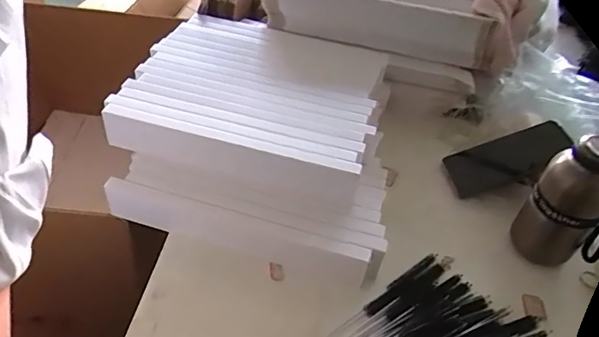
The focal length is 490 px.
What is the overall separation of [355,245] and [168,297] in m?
0.205

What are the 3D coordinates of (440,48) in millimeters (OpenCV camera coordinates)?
(207, -177, 715)

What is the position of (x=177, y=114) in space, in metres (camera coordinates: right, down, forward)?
(-0.145, -0.065, 0.575)

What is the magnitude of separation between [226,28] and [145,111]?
225 millimetres

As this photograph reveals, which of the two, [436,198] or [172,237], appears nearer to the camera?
[172,237]

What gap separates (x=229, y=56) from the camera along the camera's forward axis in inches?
26.90

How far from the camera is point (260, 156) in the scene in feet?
1.778

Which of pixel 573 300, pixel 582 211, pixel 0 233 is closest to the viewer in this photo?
pixel 0 233

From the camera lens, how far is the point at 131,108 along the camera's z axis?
571mm

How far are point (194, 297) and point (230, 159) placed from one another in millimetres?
157

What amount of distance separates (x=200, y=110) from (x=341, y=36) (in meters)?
0.259

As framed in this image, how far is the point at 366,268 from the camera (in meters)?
0.516

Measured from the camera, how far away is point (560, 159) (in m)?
0.528

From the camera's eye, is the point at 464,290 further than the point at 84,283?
No

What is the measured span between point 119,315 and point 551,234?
0.709m

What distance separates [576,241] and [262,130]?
37.9 centimetres

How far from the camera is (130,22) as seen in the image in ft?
3.696

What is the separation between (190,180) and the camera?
578mm

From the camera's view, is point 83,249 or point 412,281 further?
point 83,249

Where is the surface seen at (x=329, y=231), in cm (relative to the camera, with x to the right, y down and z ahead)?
(3.3, 6.9, 53.0)

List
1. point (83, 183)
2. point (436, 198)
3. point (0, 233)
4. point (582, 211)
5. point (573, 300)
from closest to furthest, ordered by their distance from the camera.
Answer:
point (0, 233) → point (582, 211) → point (573, 300) → point (436, 198) → point (83, 183)

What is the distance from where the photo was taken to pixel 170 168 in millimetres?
578

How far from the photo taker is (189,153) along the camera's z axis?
1.857 ft
